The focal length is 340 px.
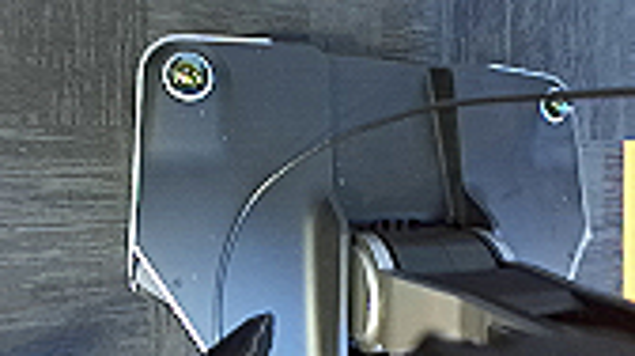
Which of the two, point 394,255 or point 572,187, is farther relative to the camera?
point 572,187

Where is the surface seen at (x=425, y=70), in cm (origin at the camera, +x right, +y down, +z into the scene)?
(17.3, -18.1, 52.1)

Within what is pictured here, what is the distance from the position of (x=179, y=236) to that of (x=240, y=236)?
0.066 m

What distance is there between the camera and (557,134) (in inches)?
20.93

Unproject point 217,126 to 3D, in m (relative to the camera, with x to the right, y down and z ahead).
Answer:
(-0.112, -0.071, 0.397)

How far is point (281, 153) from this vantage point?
41.5cm

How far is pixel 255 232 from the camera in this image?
0.397m

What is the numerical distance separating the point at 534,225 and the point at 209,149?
477 millimetres

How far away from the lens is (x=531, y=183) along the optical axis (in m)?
0.512

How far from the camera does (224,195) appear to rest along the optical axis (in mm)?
393

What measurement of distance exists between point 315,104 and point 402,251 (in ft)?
0.694

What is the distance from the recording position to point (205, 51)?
0.404m

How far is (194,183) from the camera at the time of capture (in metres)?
0.385

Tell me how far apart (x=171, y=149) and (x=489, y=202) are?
0.432 metres

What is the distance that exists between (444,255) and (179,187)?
0.980 feet

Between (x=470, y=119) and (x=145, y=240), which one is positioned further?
(x=470, y=119)

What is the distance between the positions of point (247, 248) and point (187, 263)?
0.068m

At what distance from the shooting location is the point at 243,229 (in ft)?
1.293

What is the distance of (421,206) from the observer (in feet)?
1.587

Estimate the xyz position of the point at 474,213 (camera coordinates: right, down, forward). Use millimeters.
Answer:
(224, 37, 470)

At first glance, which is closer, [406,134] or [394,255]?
[394,255]
